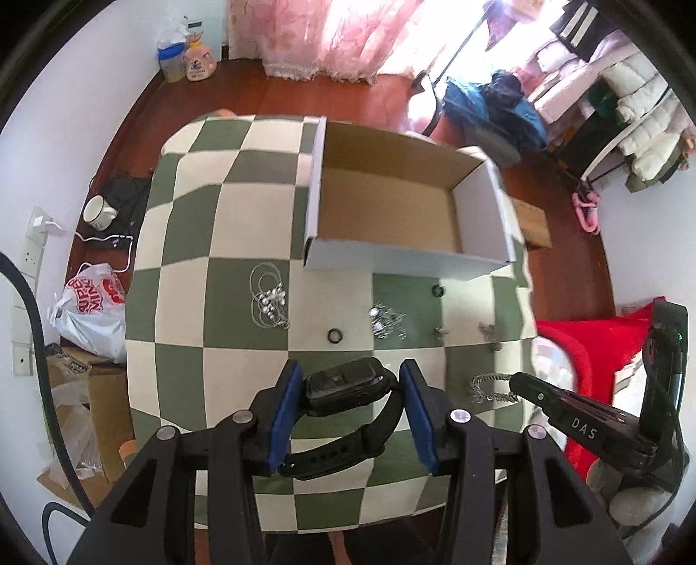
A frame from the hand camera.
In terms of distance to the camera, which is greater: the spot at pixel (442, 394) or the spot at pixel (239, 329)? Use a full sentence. Out of the spot at pixel (442, 394) and the spot at pixel (239, 329), the one further from the camera is the spot at pixel (239, 329).
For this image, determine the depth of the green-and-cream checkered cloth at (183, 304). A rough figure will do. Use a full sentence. The estimated depth of the green-and-cream checkered cloth at (183, 304) from the camera is 21 cm.
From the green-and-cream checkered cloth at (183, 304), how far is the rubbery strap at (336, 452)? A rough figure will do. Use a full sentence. The straight-line distance between the green-and-cream checkered cloth at (183, 304) and the rubbery strap at (336, 452) is 19 cm.
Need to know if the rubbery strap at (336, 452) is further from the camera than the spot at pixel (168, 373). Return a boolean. False
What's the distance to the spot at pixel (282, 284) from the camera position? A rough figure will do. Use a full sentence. The camera sees the spot at pixel (282, 284) at a depth of 23 cm.
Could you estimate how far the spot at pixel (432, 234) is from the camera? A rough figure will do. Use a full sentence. The spot at pixel (432, 234) is at a depth of 27 cm.
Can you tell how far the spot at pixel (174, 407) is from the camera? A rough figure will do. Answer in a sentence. The camera's distance to the spot at pixel (174, 407) comes out to 20 cm.
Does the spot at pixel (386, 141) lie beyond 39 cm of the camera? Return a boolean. False
